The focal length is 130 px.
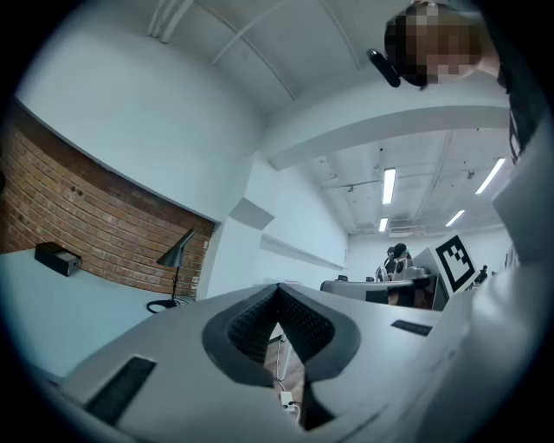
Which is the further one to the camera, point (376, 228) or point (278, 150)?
point (376, 228)

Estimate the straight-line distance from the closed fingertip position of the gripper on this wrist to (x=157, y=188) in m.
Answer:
0.974

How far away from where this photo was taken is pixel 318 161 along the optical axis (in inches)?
92.75

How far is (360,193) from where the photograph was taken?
3017mm

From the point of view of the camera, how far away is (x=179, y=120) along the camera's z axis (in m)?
0.736

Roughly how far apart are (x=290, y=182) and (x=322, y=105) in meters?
1.117

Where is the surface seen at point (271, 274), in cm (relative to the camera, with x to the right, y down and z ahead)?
(-6.2, 71.0, 157.2)

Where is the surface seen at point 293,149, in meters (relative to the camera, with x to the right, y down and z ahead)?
(0.149, -0.621, 1.076)

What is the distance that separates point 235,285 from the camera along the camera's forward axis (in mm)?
980

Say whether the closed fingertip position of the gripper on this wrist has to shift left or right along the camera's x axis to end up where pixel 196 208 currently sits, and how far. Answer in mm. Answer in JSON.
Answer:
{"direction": "left", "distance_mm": 592}

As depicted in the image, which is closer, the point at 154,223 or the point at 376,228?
the point at 154,223

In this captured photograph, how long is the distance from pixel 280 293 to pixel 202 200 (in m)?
1.005

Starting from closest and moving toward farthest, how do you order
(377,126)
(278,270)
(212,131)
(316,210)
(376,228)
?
(377,126)
(212,131)
(278,270)
(316,210)
(376,228)

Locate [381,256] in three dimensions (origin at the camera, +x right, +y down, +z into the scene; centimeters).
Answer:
(415.3, 149.7, 423.5)

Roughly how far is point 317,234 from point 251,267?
5.694 feet

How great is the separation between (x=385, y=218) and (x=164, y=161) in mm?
5197

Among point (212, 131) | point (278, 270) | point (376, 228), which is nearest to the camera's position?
point (212, 131)

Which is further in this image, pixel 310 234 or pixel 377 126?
pixel 310 234

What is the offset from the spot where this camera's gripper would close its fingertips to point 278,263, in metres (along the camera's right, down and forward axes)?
(0.020, 0.551, 1.593)

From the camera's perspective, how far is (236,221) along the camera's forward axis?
107.5 cm

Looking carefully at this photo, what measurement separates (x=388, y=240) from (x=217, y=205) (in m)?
6.080

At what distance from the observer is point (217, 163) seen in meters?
1.023

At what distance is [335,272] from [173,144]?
481.1 centimetres

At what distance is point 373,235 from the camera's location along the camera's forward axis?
4737 mm

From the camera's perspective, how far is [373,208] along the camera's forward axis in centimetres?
344.6

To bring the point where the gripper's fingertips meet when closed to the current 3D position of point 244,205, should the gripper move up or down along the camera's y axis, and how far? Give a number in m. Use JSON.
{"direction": "up", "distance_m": 0.159}

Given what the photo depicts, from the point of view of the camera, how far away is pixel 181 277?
0.821 metres
